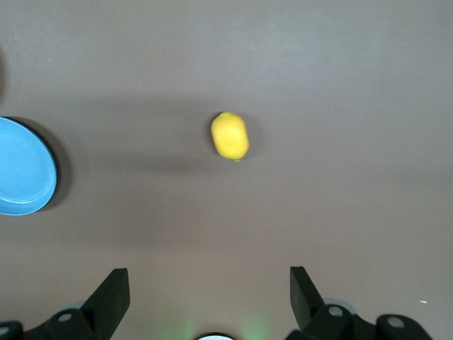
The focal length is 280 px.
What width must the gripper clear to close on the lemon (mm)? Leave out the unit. 59
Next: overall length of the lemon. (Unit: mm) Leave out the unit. 85
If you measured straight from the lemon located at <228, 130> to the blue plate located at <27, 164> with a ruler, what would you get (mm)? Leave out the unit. 402
